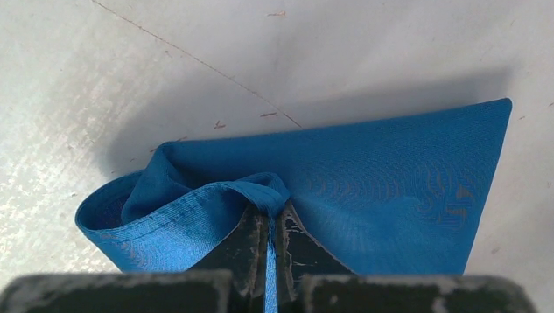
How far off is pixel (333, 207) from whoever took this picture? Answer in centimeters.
roughly 17.0 centimeters
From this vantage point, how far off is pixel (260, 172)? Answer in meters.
roughly 0.156 meters
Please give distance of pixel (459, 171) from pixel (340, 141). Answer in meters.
roughly 0.058 meters
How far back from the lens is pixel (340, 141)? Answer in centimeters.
roughly 15.4 centimeters
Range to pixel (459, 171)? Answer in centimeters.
roughly 16.6 centimeters
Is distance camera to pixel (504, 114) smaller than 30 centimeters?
yes
